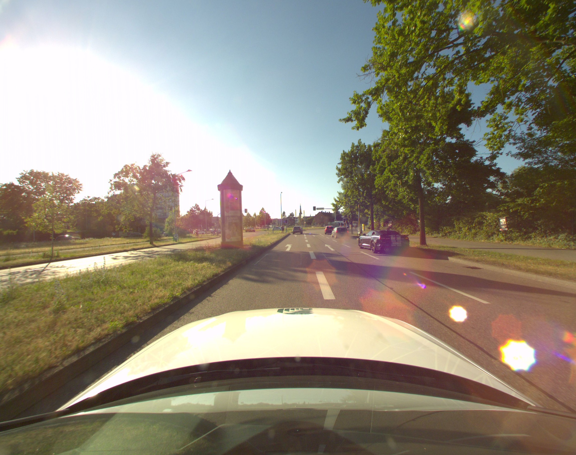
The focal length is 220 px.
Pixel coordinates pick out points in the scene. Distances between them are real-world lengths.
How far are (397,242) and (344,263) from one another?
158 inches

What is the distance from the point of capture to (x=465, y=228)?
1724 centimetres

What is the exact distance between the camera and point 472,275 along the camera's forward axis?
669 centimetres

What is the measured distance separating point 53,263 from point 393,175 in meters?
22.9

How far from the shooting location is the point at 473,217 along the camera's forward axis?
16.5 meters

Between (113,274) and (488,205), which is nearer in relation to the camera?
(113,274)

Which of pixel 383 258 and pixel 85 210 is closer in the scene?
pixel 383 258

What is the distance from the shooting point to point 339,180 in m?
24.9

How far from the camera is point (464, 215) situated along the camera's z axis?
1808 cm

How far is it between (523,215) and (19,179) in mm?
97339

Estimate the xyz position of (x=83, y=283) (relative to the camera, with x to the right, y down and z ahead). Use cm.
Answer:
(-505, 137, 521)

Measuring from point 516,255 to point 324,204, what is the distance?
136ft

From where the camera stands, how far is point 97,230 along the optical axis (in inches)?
2669

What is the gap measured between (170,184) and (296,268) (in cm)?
2315

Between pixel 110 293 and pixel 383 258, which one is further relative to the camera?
pixel 383 258

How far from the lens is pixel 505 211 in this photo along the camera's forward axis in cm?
1397

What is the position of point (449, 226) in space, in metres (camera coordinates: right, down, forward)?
(14.08, -0.01, 19.34)

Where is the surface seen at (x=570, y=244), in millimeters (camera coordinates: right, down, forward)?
(13584, 879, 10508)

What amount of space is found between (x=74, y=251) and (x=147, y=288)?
2224 cm

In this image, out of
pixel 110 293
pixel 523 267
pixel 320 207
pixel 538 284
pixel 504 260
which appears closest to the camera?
pixel 110 293

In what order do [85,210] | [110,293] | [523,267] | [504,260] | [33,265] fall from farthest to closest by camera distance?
[85,210] > [33,265] > [504,260] > [523,267] > [110,293]

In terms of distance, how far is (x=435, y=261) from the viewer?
937cm

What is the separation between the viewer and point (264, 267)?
27.7 feet
